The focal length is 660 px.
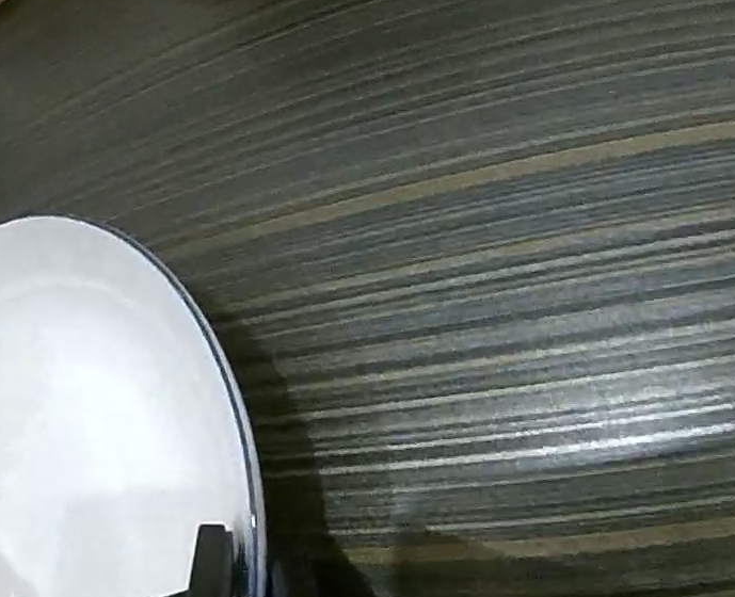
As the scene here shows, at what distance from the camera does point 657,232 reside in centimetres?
11.4

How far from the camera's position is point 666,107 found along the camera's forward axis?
120mm

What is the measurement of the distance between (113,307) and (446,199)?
7.7 cm

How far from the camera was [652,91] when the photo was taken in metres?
0.12

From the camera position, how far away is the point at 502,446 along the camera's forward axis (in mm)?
112

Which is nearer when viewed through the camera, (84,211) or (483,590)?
(483,590)

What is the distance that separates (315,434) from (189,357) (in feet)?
0.10

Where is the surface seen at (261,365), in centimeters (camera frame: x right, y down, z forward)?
(-2.2, 1.4, 13.6)

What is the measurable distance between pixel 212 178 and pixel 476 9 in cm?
7.8

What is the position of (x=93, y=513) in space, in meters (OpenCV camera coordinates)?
(-0.063, 0.050, 0.138)

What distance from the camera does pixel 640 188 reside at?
4.62 inches

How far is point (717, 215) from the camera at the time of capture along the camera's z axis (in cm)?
11.0

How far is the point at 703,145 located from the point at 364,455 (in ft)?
0.30

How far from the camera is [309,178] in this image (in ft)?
0.48

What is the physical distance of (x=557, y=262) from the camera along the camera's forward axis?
119 millimetres

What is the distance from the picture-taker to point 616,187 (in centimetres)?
11.9

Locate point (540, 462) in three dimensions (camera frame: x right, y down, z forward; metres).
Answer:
(0.031, 0.027, 0.108)

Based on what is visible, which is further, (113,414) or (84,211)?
(84,211)

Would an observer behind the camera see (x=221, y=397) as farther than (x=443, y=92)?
No

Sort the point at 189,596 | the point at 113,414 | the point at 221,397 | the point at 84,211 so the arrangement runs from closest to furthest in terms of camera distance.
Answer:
1. the point at 189,596
2. the point at 221,397
3. the point at 113,414
4. the point at 84,211

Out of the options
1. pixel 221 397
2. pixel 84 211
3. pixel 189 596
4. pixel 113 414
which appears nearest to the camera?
pixel 189 596

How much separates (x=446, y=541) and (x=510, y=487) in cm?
1.5
